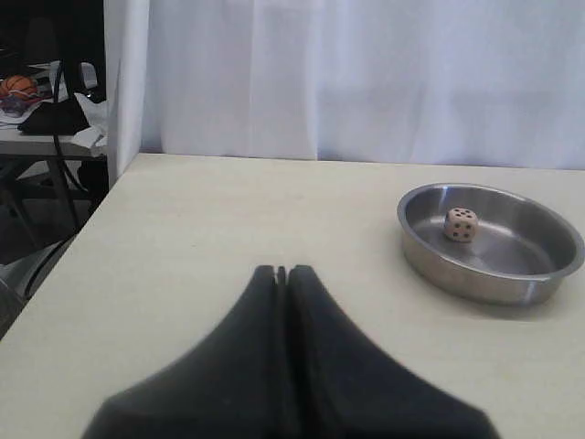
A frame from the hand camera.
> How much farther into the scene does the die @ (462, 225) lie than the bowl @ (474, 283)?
Around 3.7 in
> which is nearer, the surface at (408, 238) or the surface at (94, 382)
The surface at (94, 382)
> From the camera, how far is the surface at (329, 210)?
Around 22.2 in
